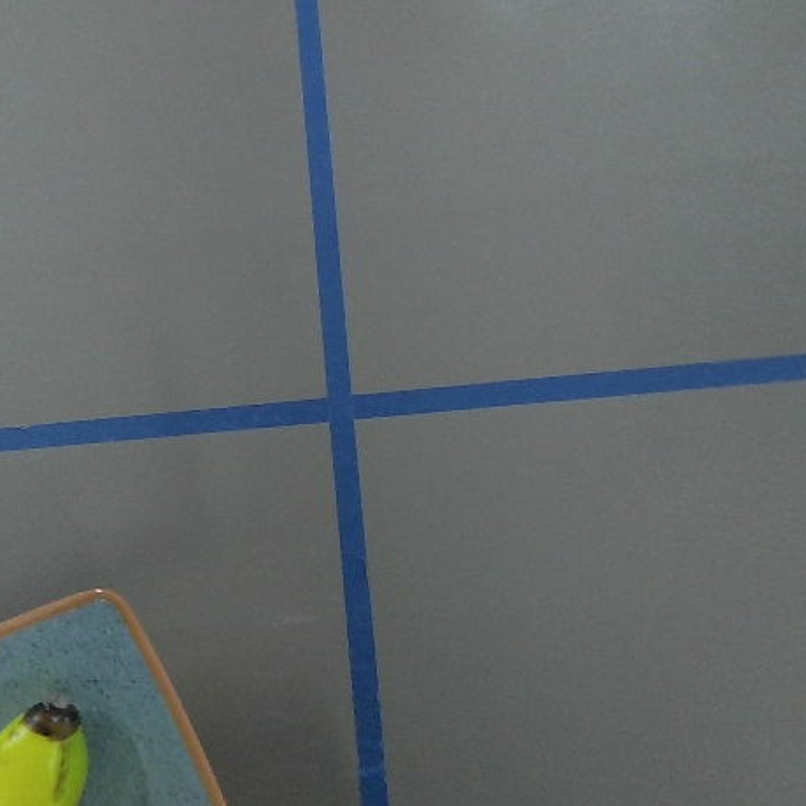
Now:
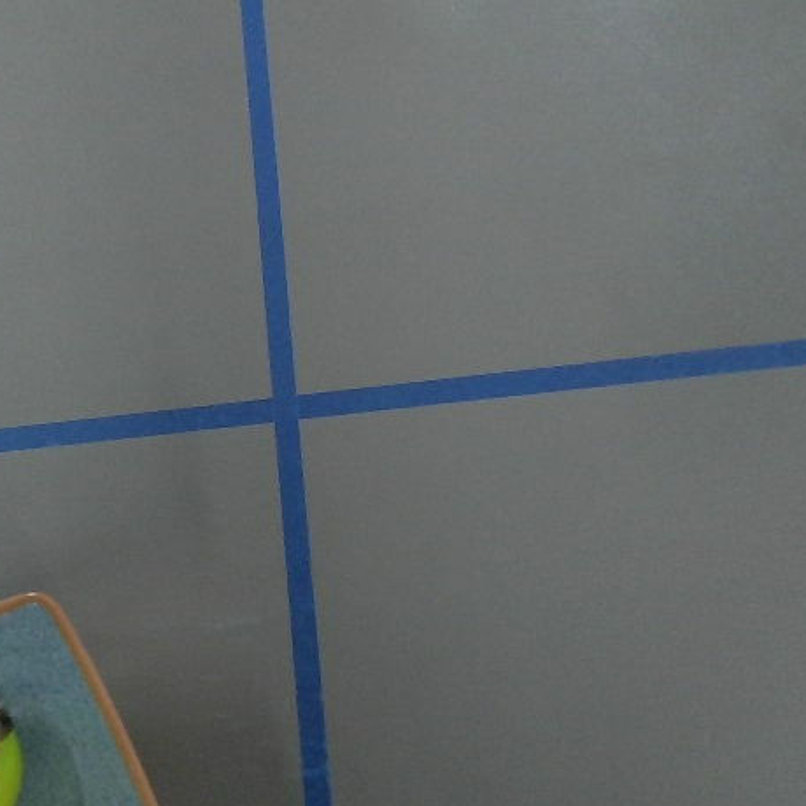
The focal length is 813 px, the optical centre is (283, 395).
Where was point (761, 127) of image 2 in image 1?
out of view
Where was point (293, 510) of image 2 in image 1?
[348, 510]
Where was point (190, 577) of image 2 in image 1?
[245, 574]
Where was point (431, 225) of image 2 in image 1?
[489, 226]
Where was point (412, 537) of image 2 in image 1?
[468, 538]
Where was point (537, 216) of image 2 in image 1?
[595, 219]
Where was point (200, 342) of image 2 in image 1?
[255, 340]
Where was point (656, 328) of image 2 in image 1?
[714, 333]
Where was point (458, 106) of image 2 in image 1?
[516, 106]
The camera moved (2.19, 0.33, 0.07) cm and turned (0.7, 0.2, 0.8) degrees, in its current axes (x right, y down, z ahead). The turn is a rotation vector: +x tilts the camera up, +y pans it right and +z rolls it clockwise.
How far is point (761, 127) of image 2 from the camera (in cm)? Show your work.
Match in image 1: out of view, so can't triangulate
Estimated depth: about 33.1 cm
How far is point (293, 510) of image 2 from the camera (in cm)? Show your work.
Match in image 1: (348, 510)
Lens distortion: small
Without the rotation = (348, 510) rotated by (-0.7, -0.2, -0.8) degrees = (347, 519)
Shift in x = 347 - 293 = 54 px
Pixels from centre = 347 - 283 = 64 px
Depth = (focal length * move right - pixels from centre * move ahead) / shift = (813 * 2.19 - 64 * 0.07) / 54 = (1780.47 - 4.48) / 54 = 1775.99 / 54 = 32.9 cm
